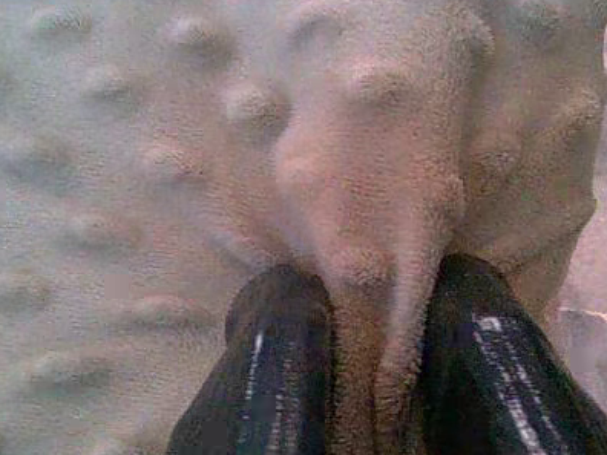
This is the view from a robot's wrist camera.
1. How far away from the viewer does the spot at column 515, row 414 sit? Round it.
I'd say 2 inches.
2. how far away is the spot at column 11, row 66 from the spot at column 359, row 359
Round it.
~4 inches
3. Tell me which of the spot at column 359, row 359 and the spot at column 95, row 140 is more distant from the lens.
The spot at column 95, row 140, I'd say.
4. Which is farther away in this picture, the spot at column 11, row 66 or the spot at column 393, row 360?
The spot at column 11, row 66 sits farther back.
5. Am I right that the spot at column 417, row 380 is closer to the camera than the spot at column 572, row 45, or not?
Yes
